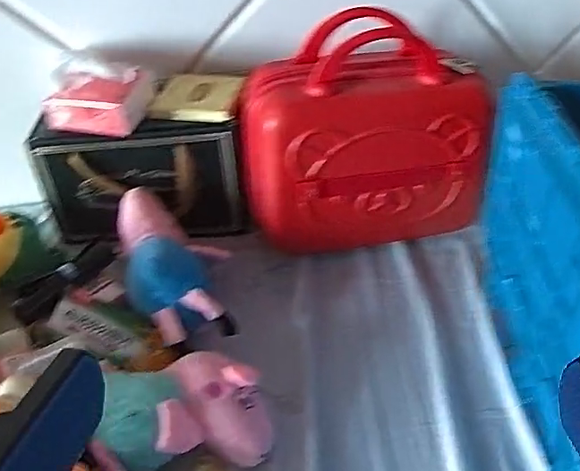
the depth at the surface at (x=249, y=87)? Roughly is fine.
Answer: 65 centimeters
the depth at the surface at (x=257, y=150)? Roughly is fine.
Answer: 62 centimeters
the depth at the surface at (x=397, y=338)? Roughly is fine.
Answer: 63 centimeters
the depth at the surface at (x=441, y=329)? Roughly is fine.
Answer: 63 centimeters
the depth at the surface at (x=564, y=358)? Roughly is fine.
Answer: 38 centimeters
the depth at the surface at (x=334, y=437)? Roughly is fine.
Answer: 54 centimeters
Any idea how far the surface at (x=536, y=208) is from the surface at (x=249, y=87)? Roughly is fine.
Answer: 37 centimeters
